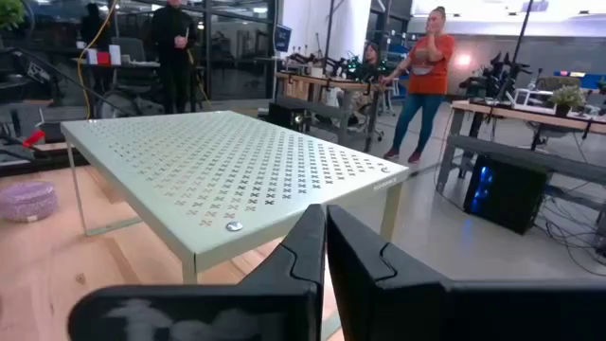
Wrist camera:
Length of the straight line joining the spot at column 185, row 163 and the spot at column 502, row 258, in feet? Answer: 7.3
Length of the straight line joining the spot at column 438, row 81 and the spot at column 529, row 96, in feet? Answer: 2.6
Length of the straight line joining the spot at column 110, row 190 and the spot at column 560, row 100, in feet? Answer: 9.2
